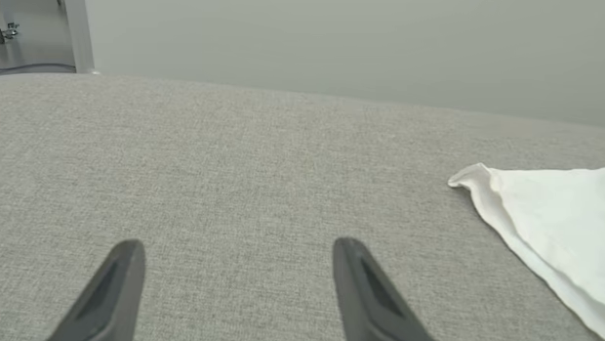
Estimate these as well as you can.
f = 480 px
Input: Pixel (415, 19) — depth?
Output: 58.9 centimetres or so.
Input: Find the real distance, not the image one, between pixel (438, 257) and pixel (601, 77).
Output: They're about 48.6 centimetres apart.
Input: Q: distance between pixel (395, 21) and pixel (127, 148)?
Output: Somewhere around 40.2 centimetres.
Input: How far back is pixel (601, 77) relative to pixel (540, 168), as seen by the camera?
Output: by 28.9 centimetres
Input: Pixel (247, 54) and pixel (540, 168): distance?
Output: It comes to 39.8 centimetres.
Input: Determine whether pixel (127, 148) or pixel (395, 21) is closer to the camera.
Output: Pixel (127, 148) is nearer the lens.
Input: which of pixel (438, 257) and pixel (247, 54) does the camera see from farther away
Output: It's pixel (247, 54).
